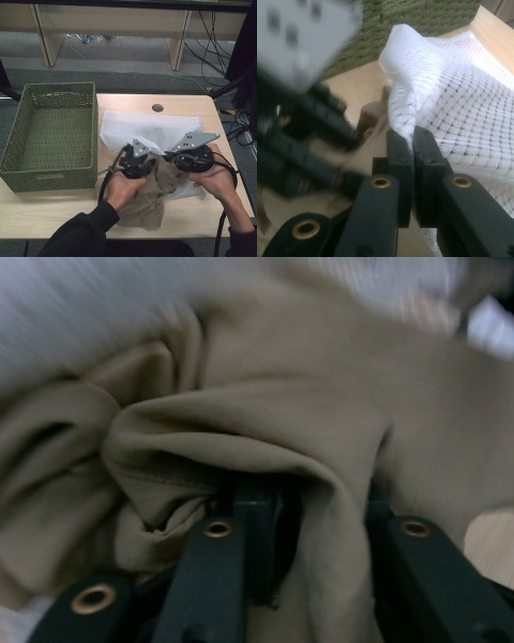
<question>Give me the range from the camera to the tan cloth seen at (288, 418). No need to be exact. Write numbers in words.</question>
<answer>Eight centimetres</answer>
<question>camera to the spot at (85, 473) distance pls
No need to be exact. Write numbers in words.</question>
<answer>Nine centimetres</answer>
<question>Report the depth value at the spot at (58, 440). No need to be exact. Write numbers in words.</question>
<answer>Eight centimetres</answer>
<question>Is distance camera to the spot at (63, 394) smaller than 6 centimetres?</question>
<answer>No</answer>
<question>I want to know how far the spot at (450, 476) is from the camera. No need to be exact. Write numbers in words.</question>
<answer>Nine centimetres</answer>
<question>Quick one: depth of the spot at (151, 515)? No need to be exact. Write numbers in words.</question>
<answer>Nine centimetres</answer>
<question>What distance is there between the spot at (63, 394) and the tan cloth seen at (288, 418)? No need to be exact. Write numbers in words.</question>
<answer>Five centimetres</answer>
